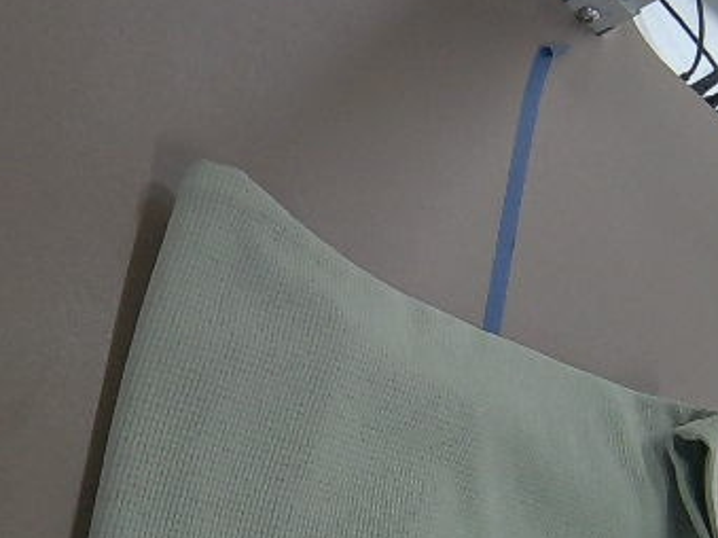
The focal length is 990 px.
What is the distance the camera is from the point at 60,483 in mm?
268

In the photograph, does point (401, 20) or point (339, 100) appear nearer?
point (339, 100)

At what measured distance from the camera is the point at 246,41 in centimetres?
35.6

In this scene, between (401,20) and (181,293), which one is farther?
(401,20)

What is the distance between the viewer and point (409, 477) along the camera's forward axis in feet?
1.162

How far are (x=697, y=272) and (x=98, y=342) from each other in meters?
0.343

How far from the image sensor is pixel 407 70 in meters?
0.410

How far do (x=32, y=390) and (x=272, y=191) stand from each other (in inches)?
4.55

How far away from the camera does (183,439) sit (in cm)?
29.5

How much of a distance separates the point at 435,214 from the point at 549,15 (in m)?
0.142

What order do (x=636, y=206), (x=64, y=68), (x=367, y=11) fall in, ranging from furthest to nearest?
(x=636, y=206) → (x=367, y=11) → (x=64, y=68)

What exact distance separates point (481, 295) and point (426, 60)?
0.100 meters

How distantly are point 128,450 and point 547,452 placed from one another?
194 mm

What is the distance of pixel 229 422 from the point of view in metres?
0.308

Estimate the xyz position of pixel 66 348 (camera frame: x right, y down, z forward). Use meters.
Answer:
(-0.085, 0.023, 0.280)

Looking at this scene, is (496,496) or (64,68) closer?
(64,68)

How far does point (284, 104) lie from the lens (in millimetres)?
361

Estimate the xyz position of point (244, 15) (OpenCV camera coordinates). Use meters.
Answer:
(-0.041, -0.090, 0.358)

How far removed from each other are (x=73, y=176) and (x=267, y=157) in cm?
7.7

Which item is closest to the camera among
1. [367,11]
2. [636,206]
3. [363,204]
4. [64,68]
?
[64,68]

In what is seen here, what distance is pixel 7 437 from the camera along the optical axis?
26.1 cm

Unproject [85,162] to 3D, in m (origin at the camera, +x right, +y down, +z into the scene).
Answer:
(-0.084, -0.033, 0.299)

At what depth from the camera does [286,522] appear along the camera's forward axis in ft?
1.029
